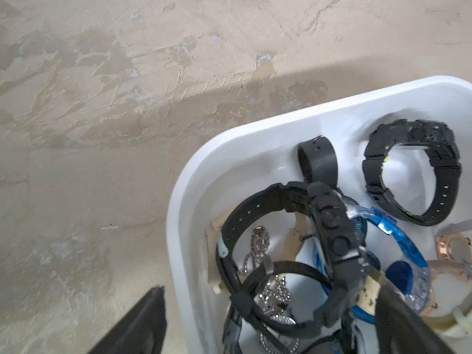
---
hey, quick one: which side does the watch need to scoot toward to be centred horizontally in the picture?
Left

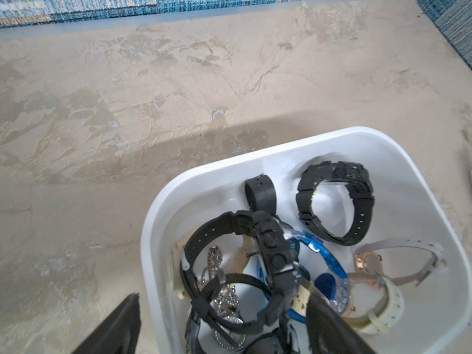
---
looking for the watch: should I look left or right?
Right

